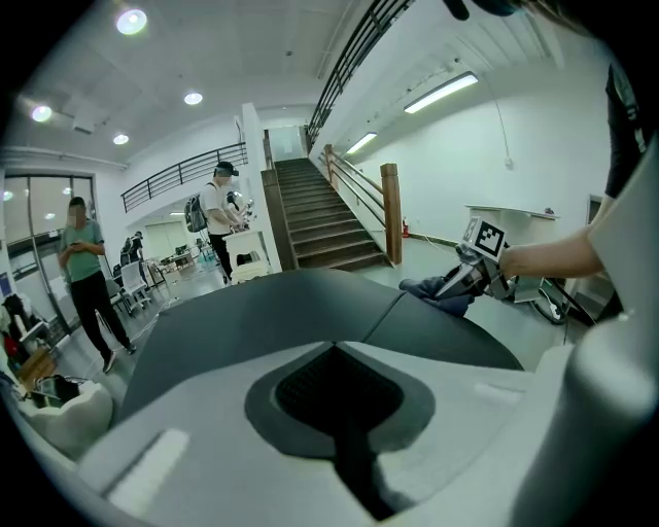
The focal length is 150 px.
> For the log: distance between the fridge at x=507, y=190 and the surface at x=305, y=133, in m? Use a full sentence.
I can't answer that: there isn't a fridge in the photo.
> Point to the staircase, then give the depth in m.
x=319, y=222, 2.53 m
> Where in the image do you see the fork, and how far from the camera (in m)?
I can't find the fork in this picture.
> cloth visible? Return a boolean.
true
